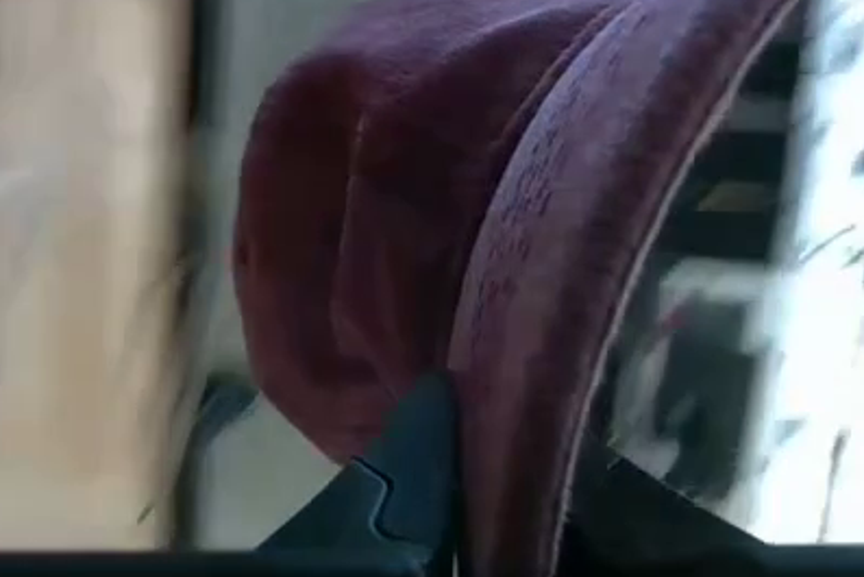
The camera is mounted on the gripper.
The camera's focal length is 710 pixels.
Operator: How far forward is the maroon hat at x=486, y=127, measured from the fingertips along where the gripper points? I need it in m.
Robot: Around 0.031 metres.
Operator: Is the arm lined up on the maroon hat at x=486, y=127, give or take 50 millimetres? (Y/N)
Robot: Y.
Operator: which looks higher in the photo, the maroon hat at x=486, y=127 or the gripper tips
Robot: The maroon hat at x=486, y=127.
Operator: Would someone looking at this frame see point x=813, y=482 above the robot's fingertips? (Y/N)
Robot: N.
